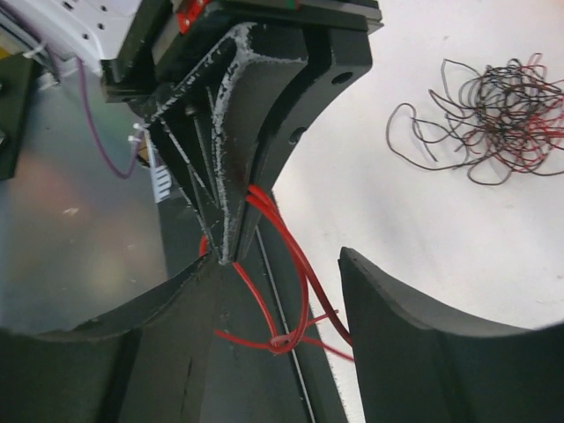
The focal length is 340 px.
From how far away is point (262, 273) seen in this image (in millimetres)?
406

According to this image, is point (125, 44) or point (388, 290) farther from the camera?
point (125, 44)

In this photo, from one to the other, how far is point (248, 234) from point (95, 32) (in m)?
0.291

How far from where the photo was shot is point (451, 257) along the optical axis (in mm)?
351

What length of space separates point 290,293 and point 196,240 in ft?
0.468

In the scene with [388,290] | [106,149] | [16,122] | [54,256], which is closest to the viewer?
[388,290]

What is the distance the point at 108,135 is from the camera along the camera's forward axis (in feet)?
1.832

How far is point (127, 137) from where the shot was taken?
54.5cm

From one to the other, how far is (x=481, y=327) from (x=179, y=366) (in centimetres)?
7.2

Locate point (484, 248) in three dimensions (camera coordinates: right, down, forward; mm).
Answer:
(207, 35, 345)

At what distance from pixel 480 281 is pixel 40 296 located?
0.580m

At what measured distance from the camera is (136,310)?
0.274ft

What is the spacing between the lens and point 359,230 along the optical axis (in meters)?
0.387

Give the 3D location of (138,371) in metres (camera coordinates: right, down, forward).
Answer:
(-0.027, 0.030, 0.065)

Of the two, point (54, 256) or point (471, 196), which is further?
point (54, 256)

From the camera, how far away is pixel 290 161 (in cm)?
43.6

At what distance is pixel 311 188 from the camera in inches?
16.45

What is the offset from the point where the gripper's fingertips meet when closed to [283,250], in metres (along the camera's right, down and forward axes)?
(0.004, 0.026, 0.259)

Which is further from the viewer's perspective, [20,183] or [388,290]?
[20,183]

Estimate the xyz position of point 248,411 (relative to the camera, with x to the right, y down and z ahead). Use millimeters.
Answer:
(-35, 212, 365)

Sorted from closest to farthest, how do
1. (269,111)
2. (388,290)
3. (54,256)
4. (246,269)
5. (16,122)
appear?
1. (388,290)
2. (269,111)
3. (246,269)
4. (54,256)
5. (16,122)

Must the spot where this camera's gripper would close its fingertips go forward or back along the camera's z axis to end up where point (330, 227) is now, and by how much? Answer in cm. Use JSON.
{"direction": "forward", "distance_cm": 24.8}

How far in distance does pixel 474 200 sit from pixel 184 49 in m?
0.353

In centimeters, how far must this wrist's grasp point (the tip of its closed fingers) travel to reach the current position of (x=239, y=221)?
2.2

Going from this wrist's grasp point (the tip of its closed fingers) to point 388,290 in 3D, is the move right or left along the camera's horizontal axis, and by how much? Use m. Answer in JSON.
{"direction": "right", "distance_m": 0.031}

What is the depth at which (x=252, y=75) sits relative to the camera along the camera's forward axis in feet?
0.303

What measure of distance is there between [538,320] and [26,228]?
2.291 feet
